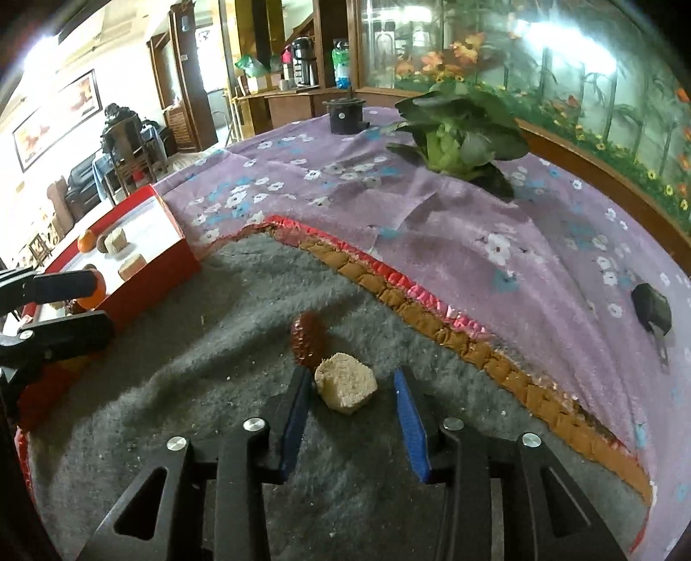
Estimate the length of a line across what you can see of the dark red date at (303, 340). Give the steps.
Physical size ≈ 1.8 cm
Edges: (290, 341), (326, 340)
Size in pixels = sqrt((326 - 290)^2 + (341 - 340)^2) = 36 px
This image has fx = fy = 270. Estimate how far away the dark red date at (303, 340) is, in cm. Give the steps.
Depth = focal length * physical size / size in pixels = 270 * 1.8 / 36 = 13.5 cm
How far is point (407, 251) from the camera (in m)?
0.18
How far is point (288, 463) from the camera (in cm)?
7.0
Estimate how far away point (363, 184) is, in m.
0.26
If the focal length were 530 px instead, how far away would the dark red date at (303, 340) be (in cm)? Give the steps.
Depth = focal length * physical size / size in pixels = 530 * 1.8 / 36 = 26.5 cm
